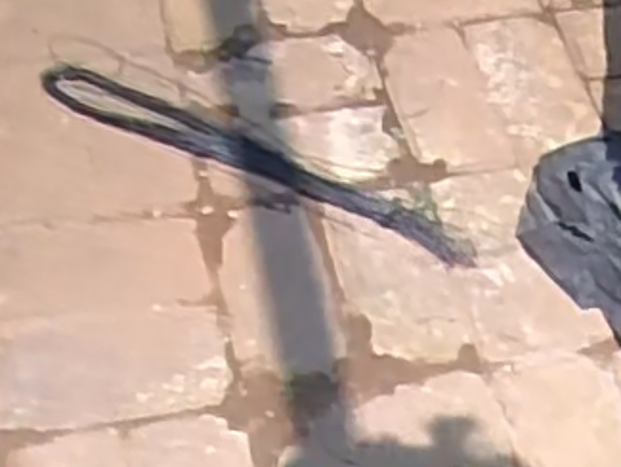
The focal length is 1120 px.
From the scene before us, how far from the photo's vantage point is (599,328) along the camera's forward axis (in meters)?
1.05

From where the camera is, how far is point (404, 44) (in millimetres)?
1283

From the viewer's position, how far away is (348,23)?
4.244ft

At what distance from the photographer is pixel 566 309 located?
1060 millimetres

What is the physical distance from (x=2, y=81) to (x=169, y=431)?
0.46m

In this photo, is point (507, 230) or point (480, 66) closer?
point (507, 230)

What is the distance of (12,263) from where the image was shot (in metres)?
1.05

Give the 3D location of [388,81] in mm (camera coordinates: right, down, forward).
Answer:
(87, -167, 1243)

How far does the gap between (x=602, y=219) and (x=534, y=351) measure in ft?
0.49

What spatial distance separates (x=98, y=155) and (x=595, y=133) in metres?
0.53

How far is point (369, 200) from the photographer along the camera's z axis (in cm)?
111.5

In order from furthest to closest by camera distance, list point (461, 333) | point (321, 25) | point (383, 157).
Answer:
point (321, 25) > point (383, 157) > point (461, 333)

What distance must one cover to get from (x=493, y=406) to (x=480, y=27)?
0.51m

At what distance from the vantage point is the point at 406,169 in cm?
115.9

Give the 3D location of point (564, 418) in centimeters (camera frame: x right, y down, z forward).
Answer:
(22.9, 16.6, 99.8)

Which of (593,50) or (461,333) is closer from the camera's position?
(461,333)

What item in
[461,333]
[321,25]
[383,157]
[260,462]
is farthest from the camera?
[321,25]

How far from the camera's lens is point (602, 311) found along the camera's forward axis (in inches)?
41.43

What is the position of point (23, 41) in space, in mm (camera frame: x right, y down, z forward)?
(-311, -208, 1225)

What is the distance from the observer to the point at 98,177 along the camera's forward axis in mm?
1127

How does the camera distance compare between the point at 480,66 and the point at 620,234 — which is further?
the point at 480,66

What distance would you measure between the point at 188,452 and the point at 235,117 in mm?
390

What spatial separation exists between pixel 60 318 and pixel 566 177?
1.683 feet
